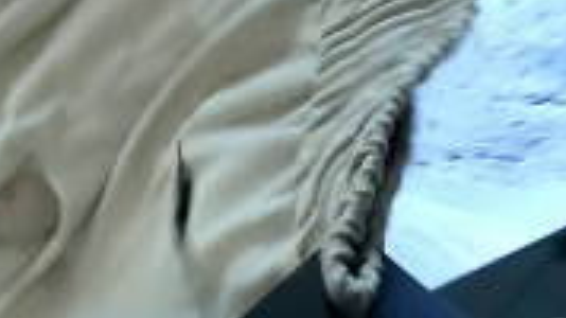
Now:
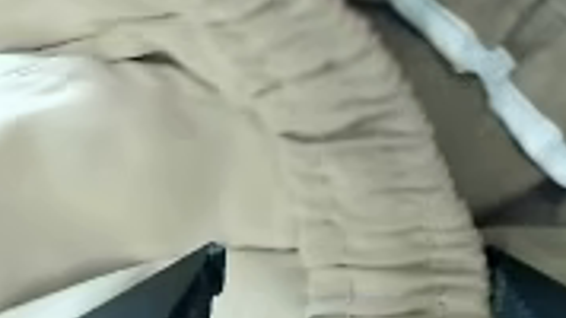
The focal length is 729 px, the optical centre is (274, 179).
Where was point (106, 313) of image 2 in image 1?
on the gripper
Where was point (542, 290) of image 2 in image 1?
on the gripper
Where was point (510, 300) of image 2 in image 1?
on the gripper
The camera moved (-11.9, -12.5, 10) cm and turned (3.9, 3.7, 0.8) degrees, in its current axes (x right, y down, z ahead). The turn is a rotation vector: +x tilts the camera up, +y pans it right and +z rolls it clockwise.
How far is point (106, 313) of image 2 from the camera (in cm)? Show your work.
In image 1: it moves with the camera, so can't triangulate
Estimated depth ≈ 12.7 cm
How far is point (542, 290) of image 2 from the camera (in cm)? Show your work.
In image 1: it moves with the camera, so can't triangulate
Estimated depth ≈ 13.5 cm
